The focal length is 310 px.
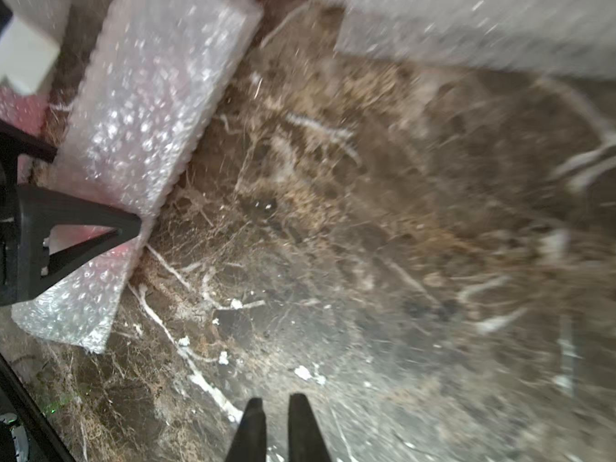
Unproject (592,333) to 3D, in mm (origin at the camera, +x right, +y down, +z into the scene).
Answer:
(126, 43, 151)

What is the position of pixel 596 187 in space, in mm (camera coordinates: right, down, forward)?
(128, -18, 153)

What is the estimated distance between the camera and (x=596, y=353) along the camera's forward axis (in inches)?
5.91

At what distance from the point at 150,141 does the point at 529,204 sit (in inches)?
8.61

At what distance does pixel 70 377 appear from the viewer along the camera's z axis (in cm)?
28.9

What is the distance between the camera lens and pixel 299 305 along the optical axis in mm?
202

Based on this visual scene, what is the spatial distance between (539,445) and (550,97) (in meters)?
0.153

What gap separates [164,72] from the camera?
18.5cm

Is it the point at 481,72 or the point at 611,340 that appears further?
the point at 481,72

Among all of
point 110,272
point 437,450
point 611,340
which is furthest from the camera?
point 110,272

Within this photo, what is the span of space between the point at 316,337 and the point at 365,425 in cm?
5.3

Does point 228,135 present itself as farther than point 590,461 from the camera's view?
Yes

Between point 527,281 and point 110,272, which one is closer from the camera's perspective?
point 527,281

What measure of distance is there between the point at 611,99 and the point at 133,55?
24.9 cm

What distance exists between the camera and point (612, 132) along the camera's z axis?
15.2cm

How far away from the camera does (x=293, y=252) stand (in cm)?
20.5

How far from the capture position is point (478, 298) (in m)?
0.167

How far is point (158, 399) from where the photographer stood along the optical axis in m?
0.243

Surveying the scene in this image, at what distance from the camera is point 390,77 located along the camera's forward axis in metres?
0.188

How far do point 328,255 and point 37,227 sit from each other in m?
0.166

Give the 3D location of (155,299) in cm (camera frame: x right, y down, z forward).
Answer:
(-13.1, 5.5, 25.0)

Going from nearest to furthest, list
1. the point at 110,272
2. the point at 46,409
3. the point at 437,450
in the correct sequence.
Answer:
the point at 437,450 < the point at 110,272 < the point at 46,409

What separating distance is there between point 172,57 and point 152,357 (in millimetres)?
216
